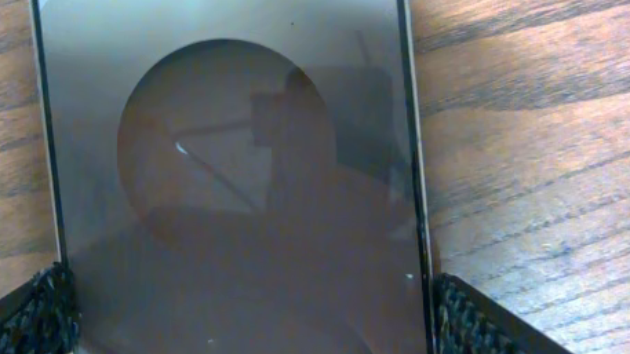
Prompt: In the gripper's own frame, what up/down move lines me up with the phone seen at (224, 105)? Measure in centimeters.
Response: It's 3.9 cm up.

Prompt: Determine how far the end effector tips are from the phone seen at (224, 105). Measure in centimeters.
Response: It's 4.3 cm.

